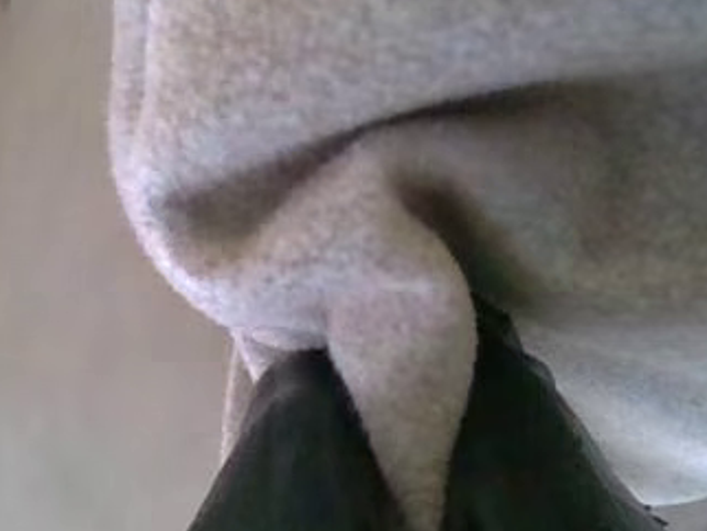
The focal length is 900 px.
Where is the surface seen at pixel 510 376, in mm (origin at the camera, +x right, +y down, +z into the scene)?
(11, 8, 67)

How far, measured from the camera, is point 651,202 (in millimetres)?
71

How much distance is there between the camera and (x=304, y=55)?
6.1 cm

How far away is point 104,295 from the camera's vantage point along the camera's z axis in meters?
0.626

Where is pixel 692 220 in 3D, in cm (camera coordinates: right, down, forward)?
(2.6, -0.3, 7.1)

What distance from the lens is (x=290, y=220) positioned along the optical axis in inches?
2.63

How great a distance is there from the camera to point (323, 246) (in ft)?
0.212

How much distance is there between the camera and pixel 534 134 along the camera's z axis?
0.067 m

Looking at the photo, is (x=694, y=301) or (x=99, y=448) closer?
(x=694, y=301)

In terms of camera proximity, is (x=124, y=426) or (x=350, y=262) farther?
(x=124, y=426)

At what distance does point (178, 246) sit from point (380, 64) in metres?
0.023

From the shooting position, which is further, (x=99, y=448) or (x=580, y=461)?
(x=99, y=448)

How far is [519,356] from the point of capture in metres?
0.068

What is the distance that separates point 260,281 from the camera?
0.224ft

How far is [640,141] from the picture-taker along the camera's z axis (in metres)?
0.068

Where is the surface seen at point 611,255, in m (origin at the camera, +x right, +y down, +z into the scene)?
(0.020, -0.001, 0.073)

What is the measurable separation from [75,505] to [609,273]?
0.589 meters

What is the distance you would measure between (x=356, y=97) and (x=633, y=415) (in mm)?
57

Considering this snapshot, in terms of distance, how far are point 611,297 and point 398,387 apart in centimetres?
2.2

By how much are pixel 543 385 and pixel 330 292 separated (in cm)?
1.7
